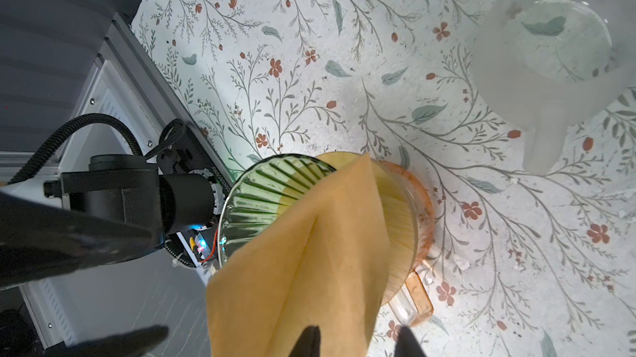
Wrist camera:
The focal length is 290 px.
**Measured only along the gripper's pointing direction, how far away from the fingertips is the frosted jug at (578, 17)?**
177 mm.

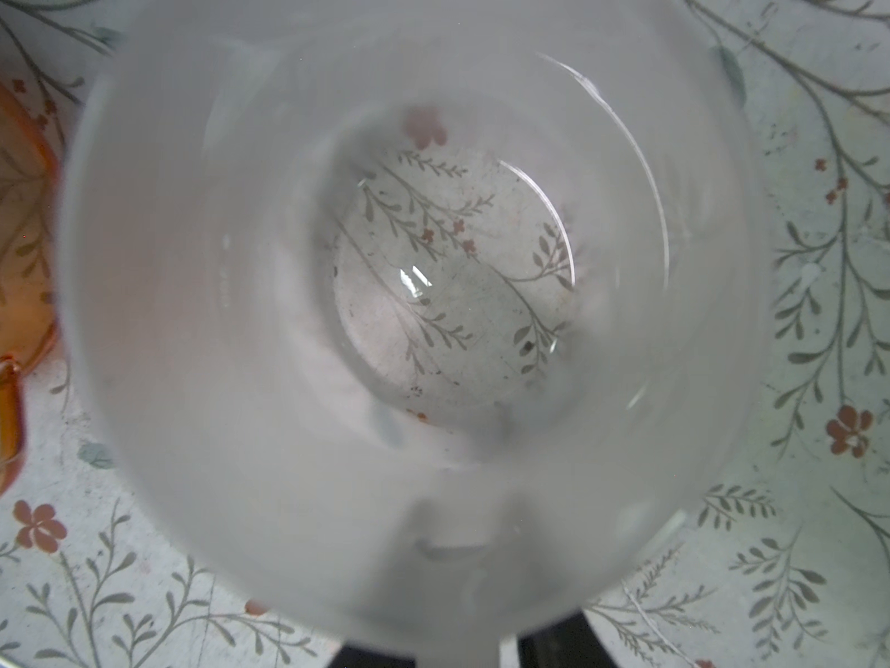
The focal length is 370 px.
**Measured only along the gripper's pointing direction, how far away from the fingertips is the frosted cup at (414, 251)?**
58 mm.

